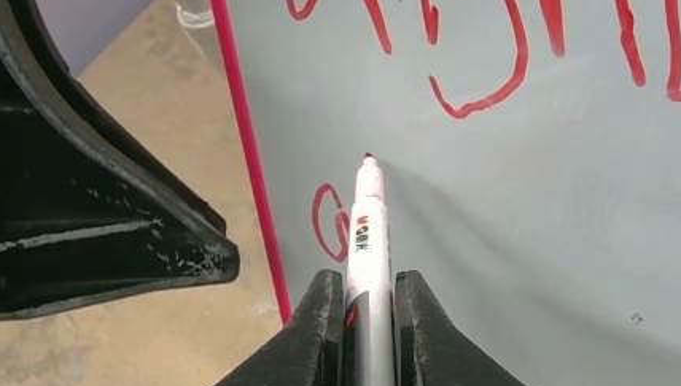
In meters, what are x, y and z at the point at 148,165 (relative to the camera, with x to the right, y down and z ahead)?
(-0.064, -0.009, 0.236)

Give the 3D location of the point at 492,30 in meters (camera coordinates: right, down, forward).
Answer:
(0.039, -0.042, 0.177)

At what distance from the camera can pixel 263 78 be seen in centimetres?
23.3

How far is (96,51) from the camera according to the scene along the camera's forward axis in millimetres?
648

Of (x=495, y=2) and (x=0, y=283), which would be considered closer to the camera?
(x=495, y=2)

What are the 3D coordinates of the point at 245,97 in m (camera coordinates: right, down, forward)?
(-0.032, -0.033, 0.243)

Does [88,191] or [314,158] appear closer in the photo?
[88,191]

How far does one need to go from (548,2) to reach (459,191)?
65mm

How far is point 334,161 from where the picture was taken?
0.23 meters

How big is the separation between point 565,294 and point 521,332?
0.03m

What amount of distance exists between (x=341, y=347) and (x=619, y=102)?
3.98 inches

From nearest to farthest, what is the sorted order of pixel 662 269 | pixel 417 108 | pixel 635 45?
1. pixel 635 45
2. pixel 662 269
3. pixel 417 108

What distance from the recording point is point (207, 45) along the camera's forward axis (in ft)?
0.91

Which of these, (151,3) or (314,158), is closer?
(314,158)

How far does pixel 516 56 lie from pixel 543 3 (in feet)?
0.05

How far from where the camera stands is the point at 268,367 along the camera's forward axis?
3.73 inches

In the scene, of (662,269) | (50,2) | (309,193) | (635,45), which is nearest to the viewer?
(635,45)

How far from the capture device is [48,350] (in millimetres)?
450

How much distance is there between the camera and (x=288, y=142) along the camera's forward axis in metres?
0.24

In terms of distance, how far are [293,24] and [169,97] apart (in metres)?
0.36

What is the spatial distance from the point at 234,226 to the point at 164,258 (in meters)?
0.23

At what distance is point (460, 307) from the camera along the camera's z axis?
0.763 feet

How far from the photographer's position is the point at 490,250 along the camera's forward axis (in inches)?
8.38
